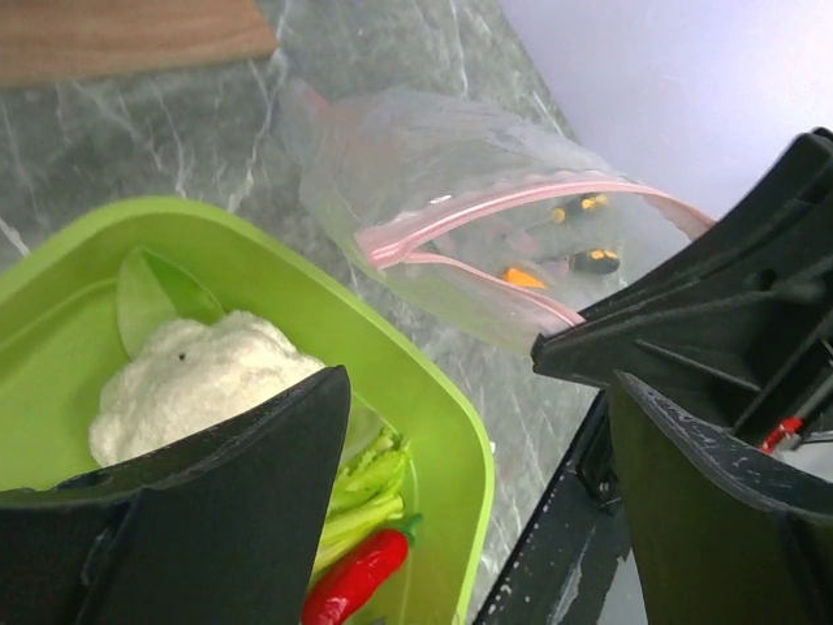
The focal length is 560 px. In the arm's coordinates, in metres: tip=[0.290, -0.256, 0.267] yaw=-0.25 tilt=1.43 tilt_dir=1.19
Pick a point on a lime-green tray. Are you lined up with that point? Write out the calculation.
Lime-green tray: at (37, 350)
Going straight down, the gripper lands at: (182, 495)
Error right in the image: about -0.087 m
Error up in the image: about 0.056 m
Image right, in the arm's axes = (cos(yaw), sin(yaw)) = (cos(-0.25), sin(-0.25)) = (0.969, -0.247)
Image up, in the arm's axes = (-sin(yaw), cos(yaw)) = (0.247, 0.969)
Move = error right * image right + error up * image up = -0.087 * (0.969, -0.247) + 0.056 * (0.247, 0.969) = (-0.070, 0.076) m
New position = tip + move = (0.290, -0.256) + (-0.070, 0.076) = (0.220, -0.180) m
Distance to move = sqrt((-0.070)^2 + 0.076^2) = 0.103 m
Lined up (within 0.02 m)? 0.103 >= 0.02, so no
